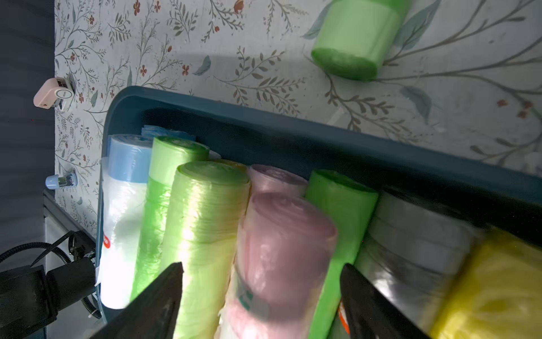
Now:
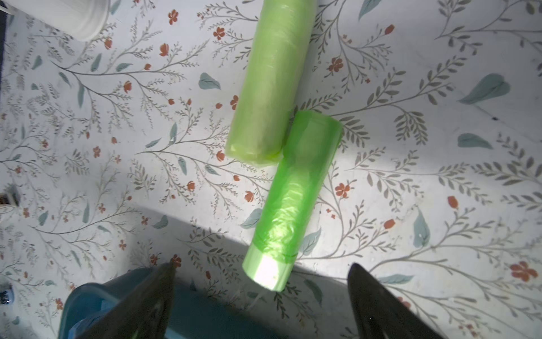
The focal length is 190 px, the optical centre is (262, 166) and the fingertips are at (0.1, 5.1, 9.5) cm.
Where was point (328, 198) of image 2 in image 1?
out of view
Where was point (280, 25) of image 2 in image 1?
out of view
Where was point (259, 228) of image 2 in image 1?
out of view
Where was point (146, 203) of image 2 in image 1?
[187, 48]
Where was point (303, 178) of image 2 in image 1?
out of view
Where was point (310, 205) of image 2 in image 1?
out of view
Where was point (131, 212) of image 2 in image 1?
[172, 65]
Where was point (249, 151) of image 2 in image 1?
out of view
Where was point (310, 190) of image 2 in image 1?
out of view
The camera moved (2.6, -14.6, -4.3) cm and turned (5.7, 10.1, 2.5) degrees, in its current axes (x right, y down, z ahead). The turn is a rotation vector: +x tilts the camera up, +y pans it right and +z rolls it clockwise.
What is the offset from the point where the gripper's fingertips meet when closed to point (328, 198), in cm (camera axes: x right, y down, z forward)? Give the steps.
In image 1: out of view, so can't triangulate
Depth by eye ~ 18.5 cm
Right of the camera ~ 6.4 cm
Down from the camera ~ 2.9 cm
Offset = (right, down, depth) - fingertips = (6.4, 2.9, 18.5) - (0.1, 5.1, 9.5) = (6.3, -2.2, 9.0) cm
Between the fingers? no
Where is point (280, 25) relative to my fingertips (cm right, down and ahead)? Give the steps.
In image 1: out of view, so can't triangulate
Depth by eye ~ 15.1 cm
Right of the camera ~ 1.4 cm
Down from the camera ~ -10.4 cm
Offset = (right, down, depth) - fingertips = (1.4, -10.4, 15.1) - (0.1, 5.1, 9.5) = (1.3, -15.5, 5.6) cm
Between the fingers? no
